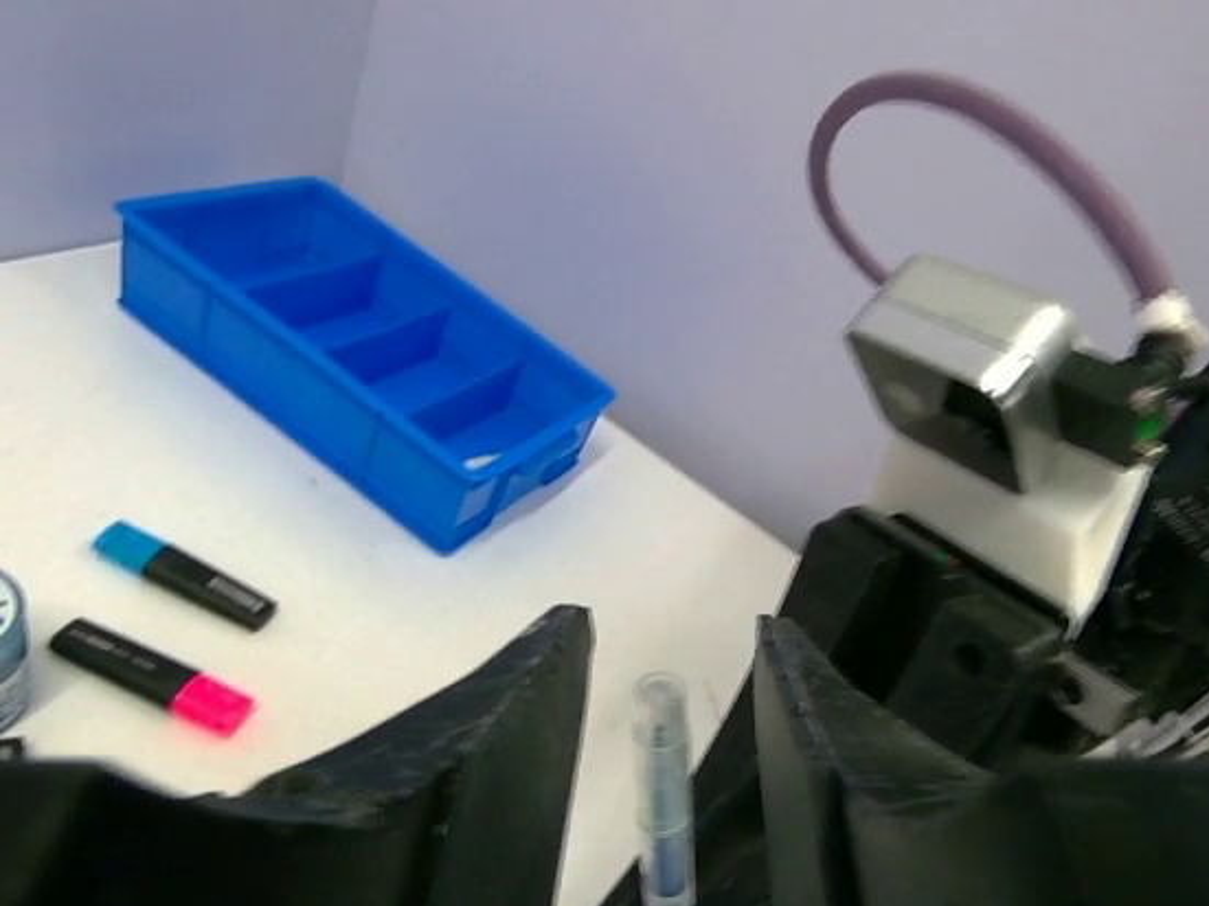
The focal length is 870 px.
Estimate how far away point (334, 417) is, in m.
0.604
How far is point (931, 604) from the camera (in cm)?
18.9
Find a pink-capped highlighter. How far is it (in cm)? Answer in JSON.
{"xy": [95, 648], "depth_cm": 45.5}
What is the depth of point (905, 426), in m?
0.195
